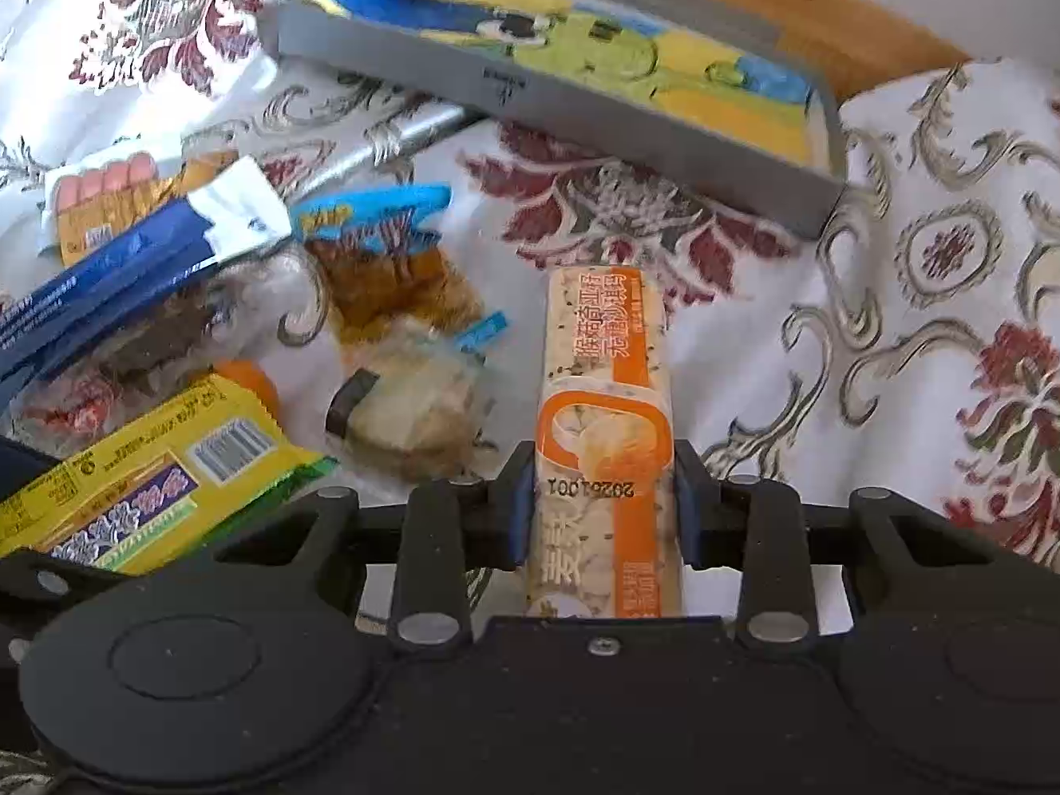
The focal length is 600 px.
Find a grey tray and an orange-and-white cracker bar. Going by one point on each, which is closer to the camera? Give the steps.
Grey tray: at (567, 110), depth ≈ 29.0 cm
Orange-and-white cracker bar: at (604, 393), depth ≈ 14.0 cm
Depths: 14.0 < 29.0
Closer to the camera: orange-and-white cracker bar
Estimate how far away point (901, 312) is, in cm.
26.9
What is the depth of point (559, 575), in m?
0.108
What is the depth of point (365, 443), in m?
0.181
